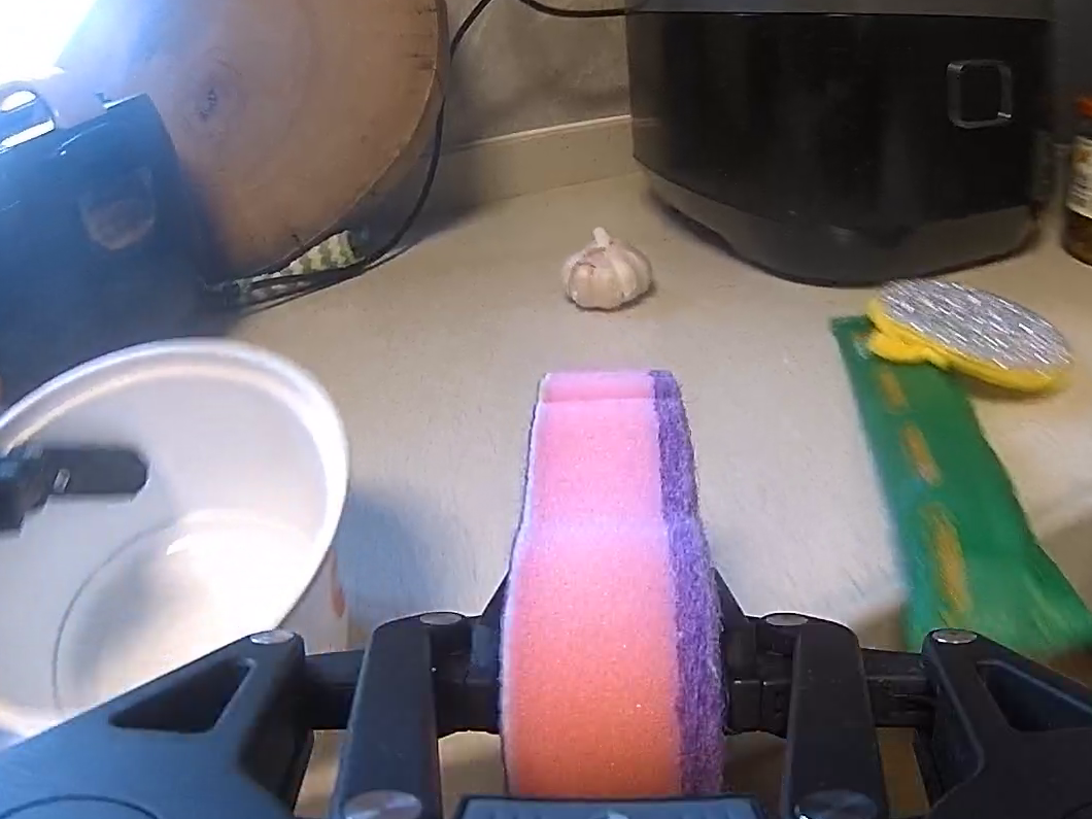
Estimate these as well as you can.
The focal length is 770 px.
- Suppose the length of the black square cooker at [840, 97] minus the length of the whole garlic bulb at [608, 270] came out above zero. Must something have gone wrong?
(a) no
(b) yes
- a
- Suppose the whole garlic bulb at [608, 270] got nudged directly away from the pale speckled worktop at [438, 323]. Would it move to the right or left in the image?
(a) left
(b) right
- b
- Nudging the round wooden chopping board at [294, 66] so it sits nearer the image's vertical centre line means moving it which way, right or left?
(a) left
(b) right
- b
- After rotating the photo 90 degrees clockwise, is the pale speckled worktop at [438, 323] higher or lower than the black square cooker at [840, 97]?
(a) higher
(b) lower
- a
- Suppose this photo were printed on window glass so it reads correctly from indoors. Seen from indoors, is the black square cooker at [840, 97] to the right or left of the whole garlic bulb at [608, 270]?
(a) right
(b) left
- a
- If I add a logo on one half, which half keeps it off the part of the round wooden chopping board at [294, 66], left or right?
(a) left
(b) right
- b
